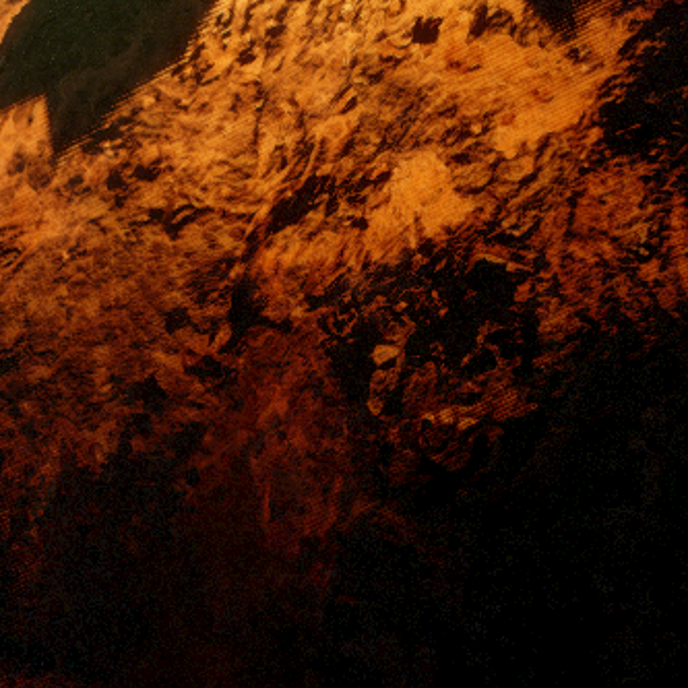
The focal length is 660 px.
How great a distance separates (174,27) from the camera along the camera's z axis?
2.13 meters

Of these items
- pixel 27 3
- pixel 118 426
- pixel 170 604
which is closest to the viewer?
pixel 170 604

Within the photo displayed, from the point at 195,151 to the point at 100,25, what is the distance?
0.65m

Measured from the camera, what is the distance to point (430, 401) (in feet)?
4.23

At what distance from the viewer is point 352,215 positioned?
1.55m

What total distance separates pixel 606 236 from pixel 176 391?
1077 millimetres

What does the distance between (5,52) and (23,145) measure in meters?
0.69

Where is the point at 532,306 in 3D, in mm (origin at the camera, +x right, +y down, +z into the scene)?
(355, -70, 1223)

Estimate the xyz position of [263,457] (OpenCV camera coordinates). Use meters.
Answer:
(-0.18, 0.25, 1.49)

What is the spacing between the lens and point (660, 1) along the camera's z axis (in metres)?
1.29

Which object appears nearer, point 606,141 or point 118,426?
point 606,141

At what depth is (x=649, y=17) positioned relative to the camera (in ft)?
4.25

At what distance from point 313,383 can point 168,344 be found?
0.50 metres

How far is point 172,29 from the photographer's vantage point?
2.11 meters

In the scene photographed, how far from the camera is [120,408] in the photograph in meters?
1.72

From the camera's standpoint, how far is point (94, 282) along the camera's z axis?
75.1 inches

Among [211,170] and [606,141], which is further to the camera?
[211,170]

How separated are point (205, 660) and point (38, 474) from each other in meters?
0.69

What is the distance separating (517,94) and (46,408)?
1434mm

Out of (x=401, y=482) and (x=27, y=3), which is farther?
(x=27, y=3)

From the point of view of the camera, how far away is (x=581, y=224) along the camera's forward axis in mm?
1223

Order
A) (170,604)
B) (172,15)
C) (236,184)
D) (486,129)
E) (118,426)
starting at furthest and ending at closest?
(172,15)
(236,184)
(118,426)
(170,604)
(486,129)

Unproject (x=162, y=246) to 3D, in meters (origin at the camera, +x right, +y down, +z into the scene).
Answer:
(-0.50, -0.27, 1.87)
